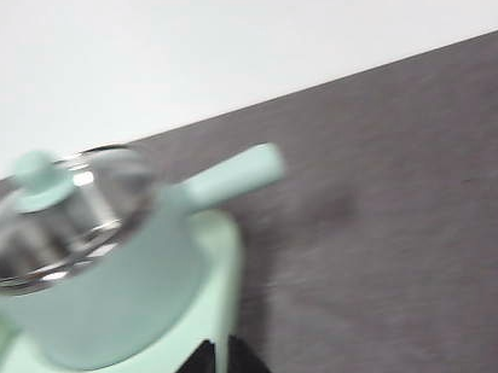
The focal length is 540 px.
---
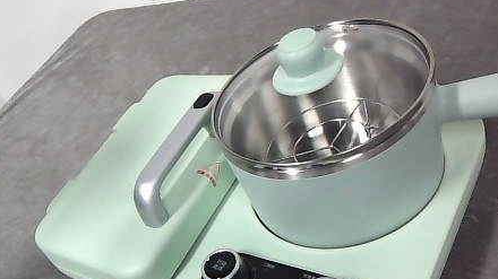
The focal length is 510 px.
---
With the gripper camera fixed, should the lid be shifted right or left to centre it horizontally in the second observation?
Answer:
left
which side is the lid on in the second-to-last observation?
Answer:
left
